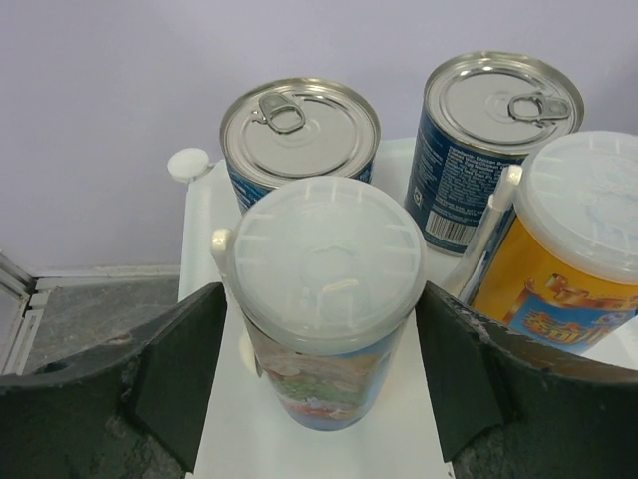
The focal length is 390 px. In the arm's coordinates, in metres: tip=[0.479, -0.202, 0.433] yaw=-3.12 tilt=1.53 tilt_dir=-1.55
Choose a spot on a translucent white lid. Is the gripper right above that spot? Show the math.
Translucent white lid: pixel (576, 195)
Where the gripper would land: (318, 289)
Error right in the image ≈ 0.092 m
Error up in the image ≈ 0.018 m
Image right, in the arm's axes = (cos(yaw), sin(yaw)) = (cos(-3.12), sin(-3.12)) = (-1.000, -0.022)
Image up, in the arm's axes = (-sin(yaw), cos(yaw)) = (0.022, -1.000)
Move = error right × image right + error up × image up = 0.092 × (-1.000, -0.022) + 0.018 × (0.022, -1.000) = (-0.092, -0.020) m
Target = tip + move = (0.479, -0.202) + (-0.092, -0.020) = (0.387, -0.222) m
Distance to move = √((-0.092)² + (-0.020)²) = 0.094 m
Lined up (within 0.02 m)? 0.094 ≥ 0.02, so no
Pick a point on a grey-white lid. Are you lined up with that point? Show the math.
Grey-white lid: pixel (505, 104)
Where the gripper would land: (318, 289)
Error right in the image ≈ 0.108 m
Error up in the image ≈ 0.119 m
Image right, in the arm's axes = (cos(yaw), sin(yaw)) = (cos(-3.12), sin(-3.12)) = (-1.000, -0.022)
Image up, in the arm's axes = (-sin(yaw), cos(yaw)) = (0.022, -1.000)
Move = error right × image right + error up × image up = 0.108 × (-1.000, -0.022) + 0.119 × (0.022, -1.000) = (-0.105, -0.121) m
Target = tip + move = (0.479, -0.202) + (-0.105, -0.121) = (0.374, -0.323) m
Distance to move = √((-0.105)² + (-0.121)²) = 0.160 m
Lined up (within 0.02 m)? 0.160 ≥ 0.02, so no
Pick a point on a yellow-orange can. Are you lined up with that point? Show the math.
Yellow-orange can: pixel (559, 279)
Where the gripper would land: (318, 289)
Error right in the image ≈ 0.089 m
Error up in the image ≈ -0.002 m
Image right, in the arm's axes = (cos(yaw), sin(yaw)) = (cos(-3.12), sin(-3.12)) = (-1.000, -0.022)
Image up, in the arm's axes = (-sin(yaw), cos(yaw)) = (0.022, -1.000)
Move = error right × image right + error up × image up = 0.089 × (-1.000, -0.022) + (-0.002) × (0.022, -1.000) = (-0.089, 0.000) m
Target = tip + move = (0.479, -0.202) + (-0.089, 0.000) = (0.390, -0.202) m
Distance to move = √((-0.089)² + 0.000²) = 0.089 m
Lined up (within 0.02 m)? 0.089 ≥ 0.02, so no
